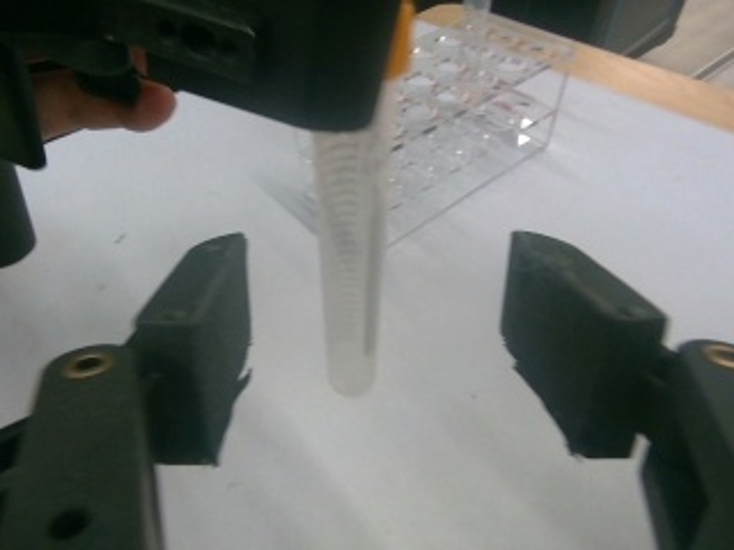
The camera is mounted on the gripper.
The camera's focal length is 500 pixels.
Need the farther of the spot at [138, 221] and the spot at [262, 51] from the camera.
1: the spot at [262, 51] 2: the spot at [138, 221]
2
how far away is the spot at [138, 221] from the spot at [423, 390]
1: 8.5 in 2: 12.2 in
1
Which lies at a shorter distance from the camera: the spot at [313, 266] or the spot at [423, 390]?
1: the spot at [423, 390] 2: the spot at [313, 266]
1
